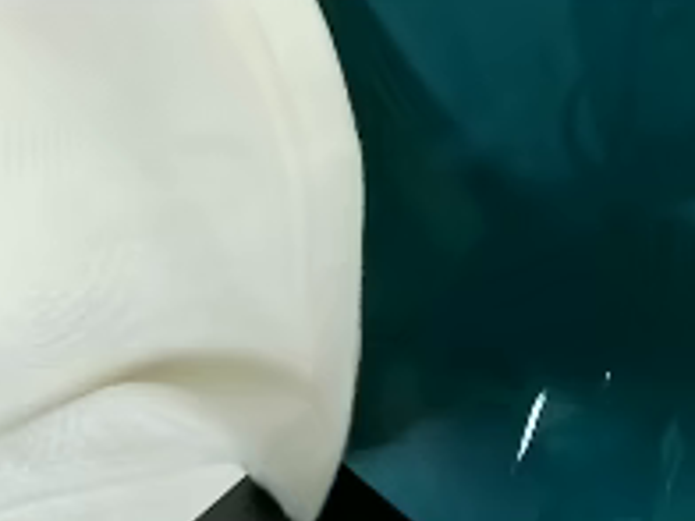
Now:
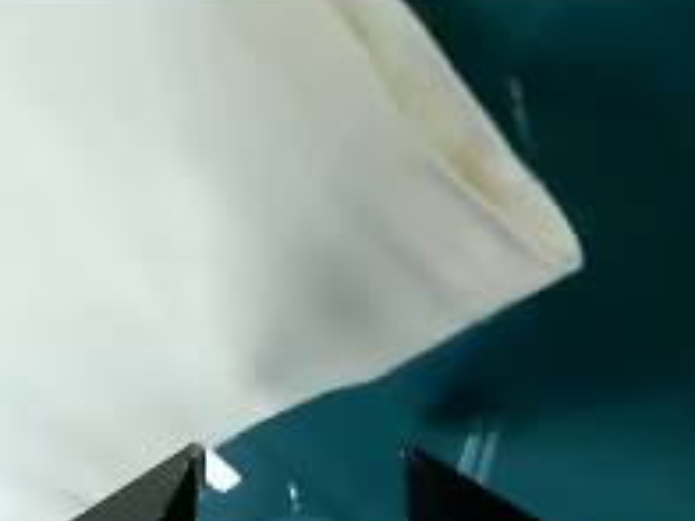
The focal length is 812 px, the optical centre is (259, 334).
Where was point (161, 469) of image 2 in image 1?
on the gripper
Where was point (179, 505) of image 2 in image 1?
on the gripper
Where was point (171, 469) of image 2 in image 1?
on the gripper
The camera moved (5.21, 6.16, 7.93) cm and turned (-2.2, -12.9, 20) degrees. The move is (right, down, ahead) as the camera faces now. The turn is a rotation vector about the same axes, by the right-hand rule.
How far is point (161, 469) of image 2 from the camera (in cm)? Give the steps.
Match in image 1: it moves with the camera, so can't triangulate
Estimated depth ≈ 15.0 cm
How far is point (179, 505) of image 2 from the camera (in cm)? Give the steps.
Match in image 1: it moves with the camera, so can't triangulate
Estimated depth ≈ 14.3 cm
